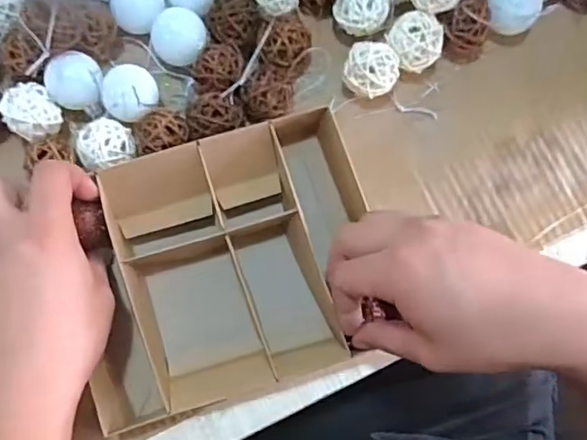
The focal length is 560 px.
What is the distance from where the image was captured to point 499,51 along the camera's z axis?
0.46 meters

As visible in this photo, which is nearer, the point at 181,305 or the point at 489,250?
the point at 489,250

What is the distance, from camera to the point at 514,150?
0.44 m

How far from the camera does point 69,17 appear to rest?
1.217 feet

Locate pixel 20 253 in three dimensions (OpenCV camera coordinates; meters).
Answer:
(-0.149, 0.018, 0.296)

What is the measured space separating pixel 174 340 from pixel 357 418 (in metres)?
0.18

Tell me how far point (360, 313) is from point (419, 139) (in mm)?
149

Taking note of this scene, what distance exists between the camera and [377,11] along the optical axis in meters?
0.41

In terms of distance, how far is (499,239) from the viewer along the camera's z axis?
0.30 meters

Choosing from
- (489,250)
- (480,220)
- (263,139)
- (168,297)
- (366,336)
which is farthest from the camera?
(168,297)

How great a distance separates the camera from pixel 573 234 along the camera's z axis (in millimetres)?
428

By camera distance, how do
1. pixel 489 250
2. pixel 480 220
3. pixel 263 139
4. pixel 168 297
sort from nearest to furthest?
pixel 489 250 < pixel 263 139 < pixel 480 220 < pixel 168 297

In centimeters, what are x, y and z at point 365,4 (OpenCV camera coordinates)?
(5.0, -15.2, 41.1)

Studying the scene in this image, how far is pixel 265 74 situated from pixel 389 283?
0.577 ft

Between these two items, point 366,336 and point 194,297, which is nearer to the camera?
point 366,336

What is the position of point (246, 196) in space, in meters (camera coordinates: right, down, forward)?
(-0.033, -0.016, 0.391)

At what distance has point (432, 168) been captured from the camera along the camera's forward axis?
42.9cm

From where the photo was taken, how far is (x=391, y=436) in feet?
1.45

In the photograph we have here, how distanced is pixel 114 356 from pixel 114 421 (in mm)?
46

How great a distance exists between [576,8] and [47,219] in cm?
41.9

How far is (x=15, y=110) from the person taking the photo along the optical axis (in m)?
0.37

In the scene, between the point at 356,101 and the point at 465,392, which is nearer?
the point at 356,101

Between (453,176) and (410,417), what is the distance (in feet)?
0.73
